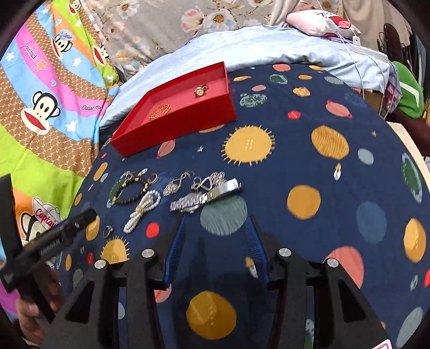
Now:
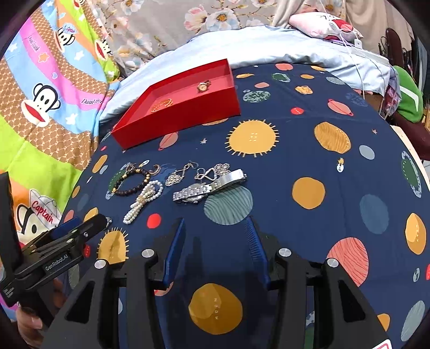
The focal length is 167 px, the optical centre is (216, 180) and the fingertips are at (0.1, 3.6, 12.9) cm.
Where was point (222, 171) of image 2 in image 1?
[217, 181]
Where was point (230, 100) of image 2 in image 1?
[226, 107]
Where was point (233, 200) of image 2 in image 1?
[228, 210]
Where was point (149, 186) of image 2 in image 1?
[147, 196]
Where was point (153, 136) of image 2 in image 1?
[151, 144]
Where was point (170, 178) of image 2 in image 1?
[167, 187]
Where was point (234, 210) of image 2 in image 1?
[229, 219]
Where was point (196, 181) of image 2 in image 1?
[193, 190]
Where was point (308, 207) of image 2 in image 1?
[303, 217]
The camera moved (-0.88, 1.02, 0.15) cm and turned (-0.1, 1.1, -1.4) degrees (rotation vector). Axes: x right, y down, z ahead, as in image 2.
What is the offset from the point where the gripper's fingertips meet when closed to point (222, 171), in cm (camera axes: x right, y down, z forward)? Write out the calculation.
Match in image 1: (217, 181)
Lens distortion: too large to triangulate
Estimated depth ≈ 19.0 cm
Right of the camera = (x - centre x) · depth / focal length = (222 - 216) · 19.0 / 167 = 0.7 cm
Down from the camera = (y - centre y) · depth / focal length = (171 - 180) · 19.0 / 167 = -1.0 cm
Offset = (right, down, depth) - fingertips = (0.7, -1.0, 19.0) - (0.1, 3.6, 12.9) = (0.6, -4.6, 6.1) cm
Between the fingers? no
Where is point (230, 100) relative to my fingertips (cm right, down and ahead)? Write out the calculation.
Match in image 1: (226, 107)
Lens distortion: small
Corrected for the turn = (226, 107) rotated by (0.1, -1.1, 1.4) degrees = (225, 107)
Disparity in y = 107 - 100 = 7 px, too small to triangulate
Estimated depth ≈ 22.3 cm
Right of the camera ≈ 2.1 cm
Down from the camera ≈ -11.7 cm
Offset = (right, down, depth) - fingertips = (2.1, -11.7, 22.3) - (0.1, 3.6, 12.9) = (2.0, -15.3, 9.4) cm
Between the fingers? no
